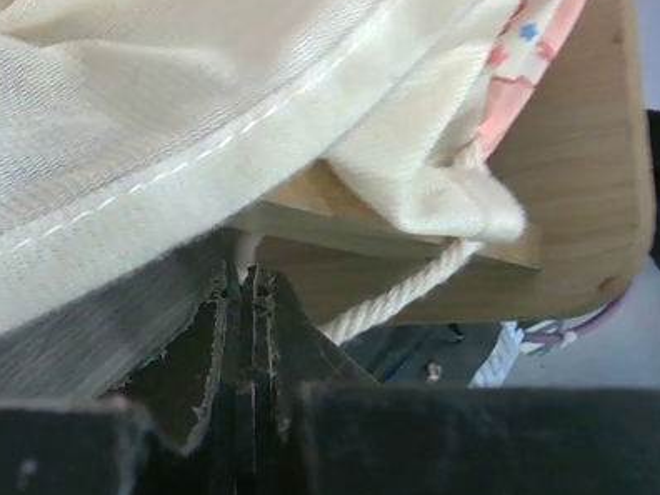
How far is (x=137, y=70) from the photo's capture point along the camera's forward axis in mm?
88

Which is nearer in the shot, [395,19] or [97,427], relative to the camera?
[97,427]

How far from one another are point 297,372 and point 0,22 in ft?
0.192

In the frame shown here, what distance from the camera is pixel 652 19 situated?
65.3 centimetres

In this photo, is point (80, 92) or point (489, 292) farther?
point (489, 292)

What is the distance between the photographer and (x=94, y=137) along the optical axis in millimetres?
81

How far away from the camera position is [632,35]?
8.56 inches

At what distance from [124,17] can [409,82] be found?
0.224 ft

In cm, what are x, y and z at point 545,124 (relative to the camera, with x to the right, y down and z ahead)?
(6.5, -3.8, 22.2)

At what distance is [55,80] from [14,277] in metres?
0.029

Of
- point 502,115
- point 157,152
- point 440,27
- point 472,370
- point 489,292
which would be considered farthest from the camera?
point 472,370

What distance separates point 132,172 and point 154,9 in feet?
0.093

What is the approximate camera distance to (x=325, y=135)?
9.6 cm

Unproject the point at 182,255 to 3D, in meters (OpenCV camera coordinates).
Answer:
(-0.056, 0.003, 0.268)

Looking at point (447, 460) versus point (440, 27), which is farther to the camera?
point (440, 27)

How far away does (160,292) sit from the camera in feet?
0.853

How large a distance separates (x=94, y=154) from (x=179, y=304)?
0.192m

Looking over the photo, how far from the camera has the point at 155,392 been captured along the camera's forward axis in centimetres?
8.2

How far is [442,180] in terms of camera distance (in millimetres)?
154

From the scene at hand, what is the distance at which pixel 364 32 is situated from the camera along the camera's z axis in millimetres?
97

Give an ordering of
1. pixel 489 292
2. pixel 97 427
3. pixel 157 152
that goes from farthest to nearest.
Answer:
pixel 489 292 > pixel 157 152 > pixel 97 427

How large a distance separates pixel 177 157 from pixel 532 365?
1.373ft

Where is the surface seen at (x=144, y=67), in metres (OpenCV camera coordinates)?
(-0.024, -0.023, 0.088)
